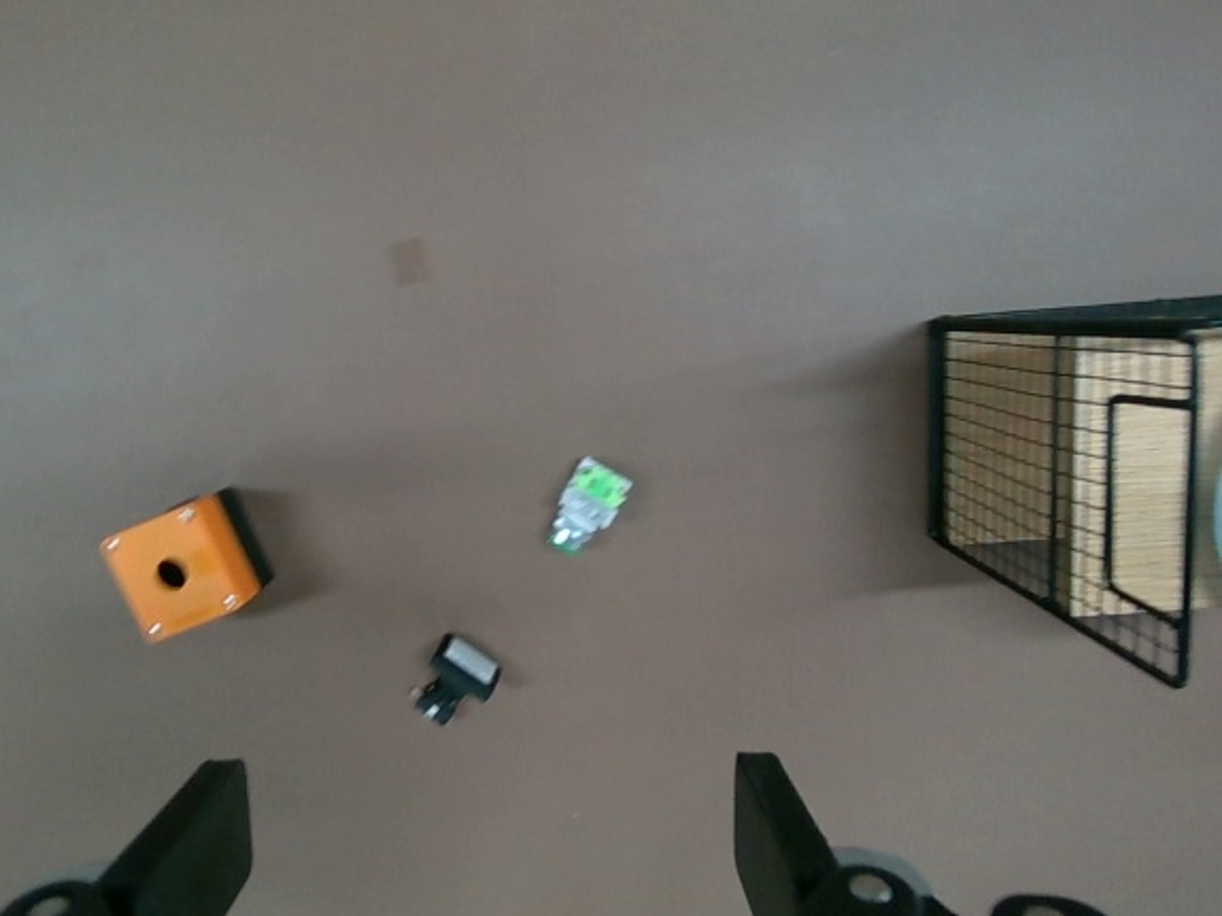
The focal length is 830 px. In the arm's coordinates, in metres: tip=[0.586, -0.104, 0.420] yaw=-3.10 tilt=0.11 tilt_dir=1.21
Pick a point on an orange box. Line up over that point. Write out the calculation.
Orange box: at (190, 566)
Spot straight below the gripper: (560, 437)
Offset right in the image ≈ -0.244 m
Offset up in the image ≈ -0.073 m
Image right, in the arm's axes = (cos(yaw), sin(yaw)) = (cos(-3.10), sin(-3.10)) = (-0.999, -0.042)
Image up, in the arm's axes = (-sin(yaw), cos(yaw)) = (0.042, -0.999)
Move = offset right · image right + offset up · image up = -0.244 · (-0.999, -0.042) + (-0.073) · (0.042, -0.999) = (0.241, 0.083) m
Target = tip + move = (0.586, -0.104) + (0.241, 0.083) = (0.827, -0.021) m
Length of the move = √(0.241² + 0.083²) = 0.255 m
Lined up already (within 0.02 m)? 0.255 ≥ 0.02, so no
